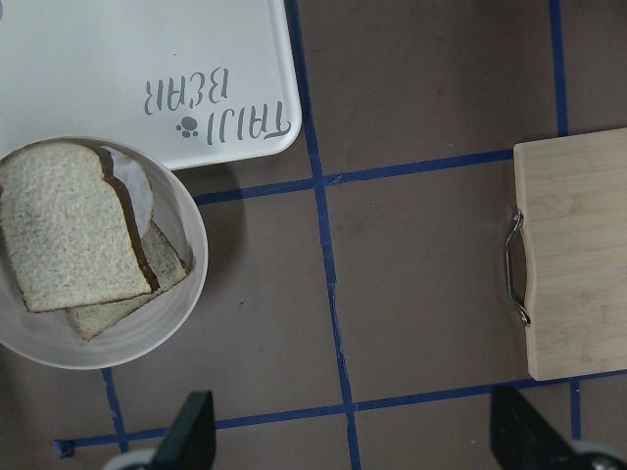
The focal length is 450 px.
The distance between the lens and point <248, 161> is 0.435 m.
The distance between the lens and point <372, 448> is 0.486 m.
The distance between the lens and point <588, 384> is 0.473 m.
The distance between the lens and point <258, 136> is 0.429 m.
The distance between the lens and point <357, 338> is 0.465 m.
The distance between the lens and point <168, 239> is 0.421 m.
